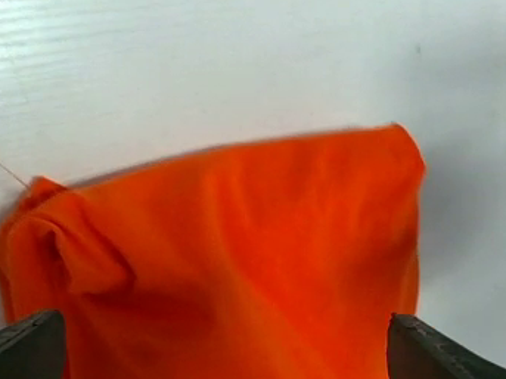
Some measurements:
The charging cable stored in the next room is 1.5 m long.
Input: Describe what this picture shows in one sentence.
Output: A piece of bright orange-red fabric lies on a white surface, with dark gripper tips at the lower corners of the view.
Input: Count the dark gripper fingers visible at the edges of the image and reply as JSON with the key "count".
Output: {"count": 2}
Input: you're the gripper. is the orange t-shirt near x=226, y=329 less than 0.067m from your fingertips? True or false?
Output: false
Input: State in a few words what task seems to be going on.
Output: Handling or folding cloth
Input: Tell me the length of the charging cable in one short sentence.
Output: The charging cable is 1.5 m long.
